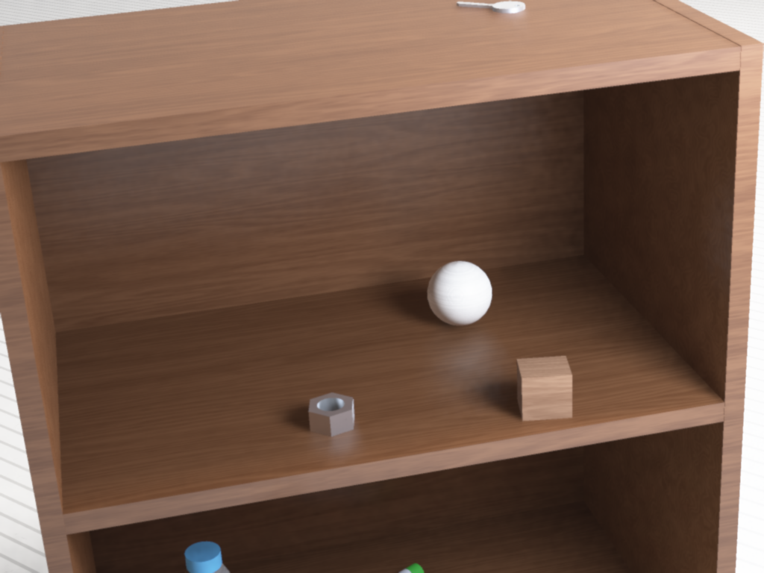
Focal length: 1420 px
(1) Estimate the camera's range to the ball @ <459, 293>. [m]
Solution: Approximately 1.16 meters
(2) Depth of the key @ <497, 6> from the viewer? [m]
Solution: Approximately 1.07 meters
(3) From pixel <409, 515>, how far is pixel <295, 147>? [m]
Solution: Approximately 0.40 meters
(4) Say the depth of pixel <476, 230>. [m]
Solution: Approximately 1.28 meters
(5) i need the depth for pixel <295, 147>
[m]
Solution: Approximately 1.22 meters
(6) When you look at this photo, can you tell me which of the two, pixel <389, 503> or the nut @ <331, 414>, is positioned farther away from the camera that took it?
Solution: Pixel <389, 503>
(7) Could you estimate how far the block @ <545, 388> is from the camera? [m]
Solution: Approximately 1.03 meters
